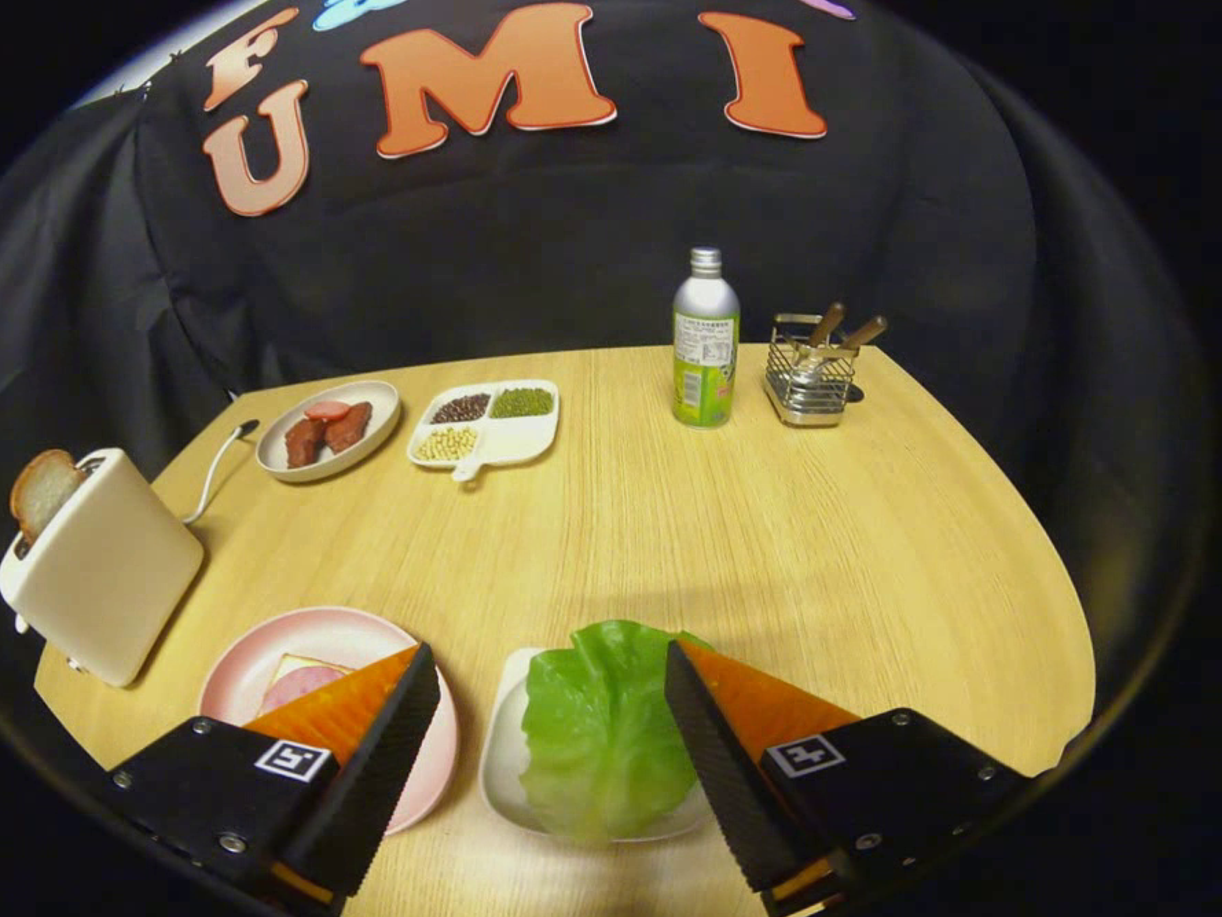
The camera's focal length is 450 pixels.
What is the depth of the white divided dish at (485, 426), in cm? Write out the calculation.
Actual size ≈ 17.3 cm
Opposite edges: (407, 451), (559, 405)
Size in pixels = √((559 - 407)² + (451 - 405)²) = 159 px
Distance = focal length · actual size / size in pixels = 450 · 17.3 / 159 = 49.0 cm
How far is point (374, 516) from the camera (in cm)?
40.1
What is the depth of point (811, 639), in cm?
23.6
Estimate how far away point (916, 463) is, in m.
0.342
